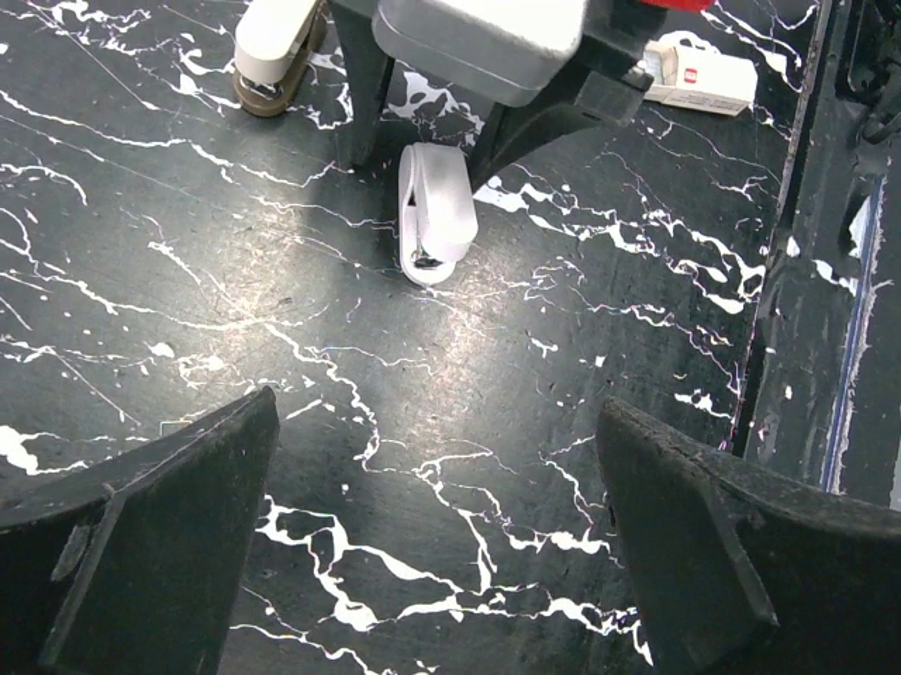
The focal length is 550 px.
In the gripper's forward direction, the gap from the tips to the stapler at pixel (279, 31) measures 16.7 cm.
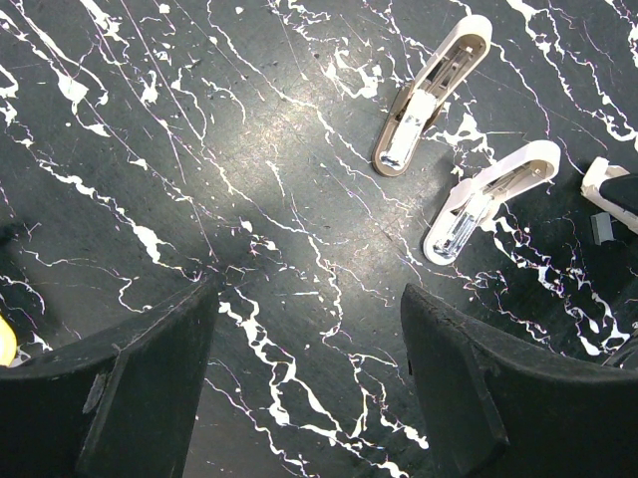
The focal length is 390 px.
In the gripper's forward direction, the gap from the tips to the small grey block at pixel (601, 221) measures 13.9 cm.
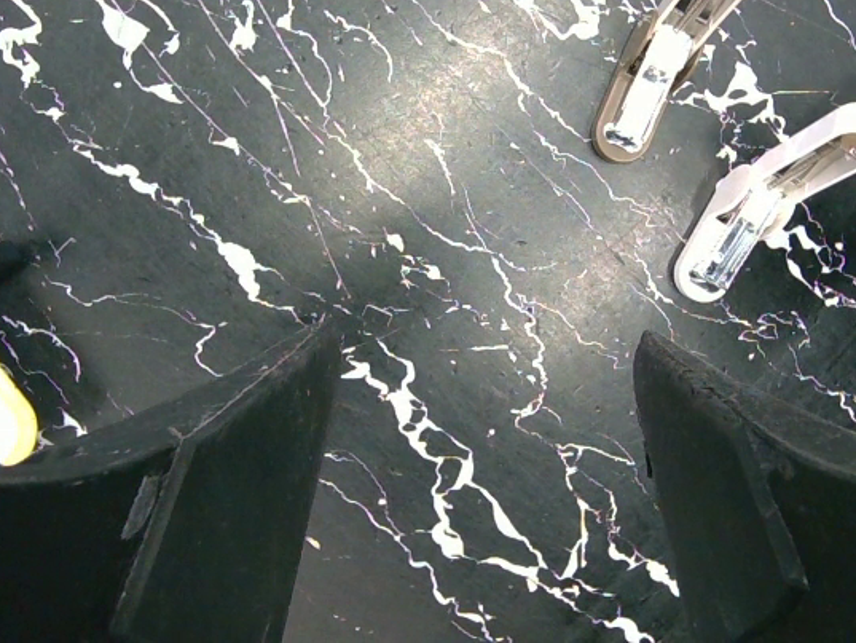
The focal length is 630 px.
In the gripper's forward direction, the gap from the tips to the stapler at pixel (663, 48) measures 16.7 cm.
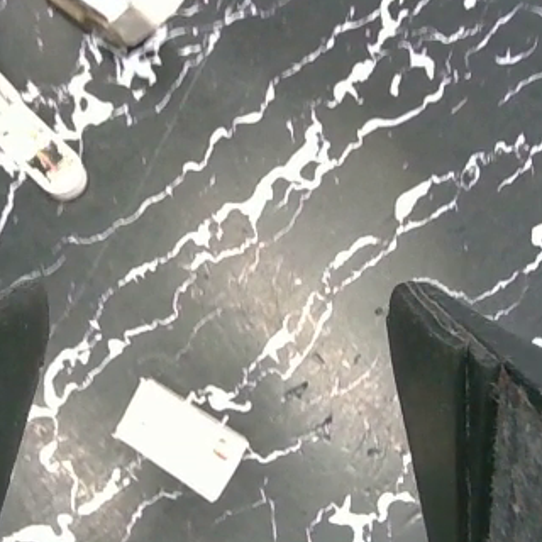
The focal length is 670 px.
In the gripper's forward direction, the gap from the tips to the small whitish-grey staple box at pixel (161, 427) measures 3.6 cm.
